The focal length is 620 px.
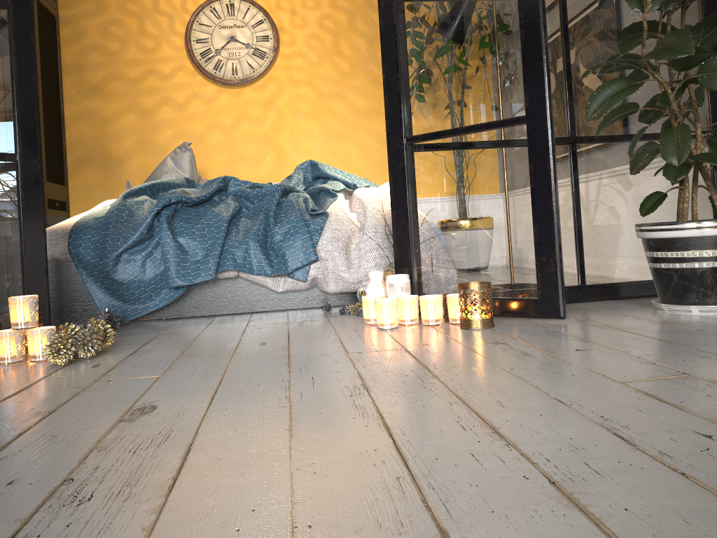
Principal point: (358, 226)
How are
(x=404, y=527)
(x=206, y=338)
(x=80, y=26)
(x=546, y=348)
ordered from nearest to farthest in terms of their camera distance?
(x=404, y=527), (x=546, y=348), (x=206, y=338), (x=80, y=26)

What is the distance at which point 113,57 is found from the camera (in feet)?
15.8

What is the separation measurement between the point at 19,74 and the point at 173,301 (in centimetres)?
110

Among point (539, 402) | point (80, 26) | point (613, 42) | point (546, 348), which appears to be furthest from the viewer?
point (80, 26)

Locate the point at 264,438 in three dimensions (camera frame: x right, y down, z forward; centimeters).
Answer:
(-15, 34, 99)

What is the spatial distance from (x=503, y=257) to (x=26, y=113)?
173 cm

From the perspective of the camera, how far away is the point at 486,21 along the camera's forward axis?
2.10m

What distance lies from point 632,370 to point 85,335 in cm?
147

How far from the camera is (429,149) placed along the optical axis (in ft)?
7.42

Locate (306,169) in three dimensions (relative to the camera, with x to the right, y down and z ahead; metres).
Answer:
(-0.28, -0.30, 3.32)

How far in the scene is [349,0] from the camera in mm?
5045

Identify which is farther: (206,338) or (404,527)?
(206,338)

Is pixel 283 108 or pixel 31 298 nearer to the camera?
pixel 31 298

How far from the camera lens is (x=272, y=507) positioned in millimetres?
729

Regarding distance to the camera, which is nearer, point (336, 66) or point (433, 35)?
point (433, 35)

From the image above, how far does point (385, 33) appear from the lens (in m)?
2.36

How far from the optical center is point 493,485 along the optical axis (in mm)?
752

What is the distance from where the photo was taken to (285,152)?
4957 millimetres

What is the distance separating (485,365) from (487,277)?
0.74m

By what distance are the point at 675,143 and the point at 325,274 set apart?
144cm

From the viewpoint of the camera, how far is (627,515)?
654mm

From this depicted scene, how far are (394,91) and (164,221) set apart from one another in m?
1.12

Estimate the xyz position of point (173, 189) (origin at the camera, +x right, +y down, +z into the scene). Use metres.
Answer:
(-0.93, -0.19, 3.12)
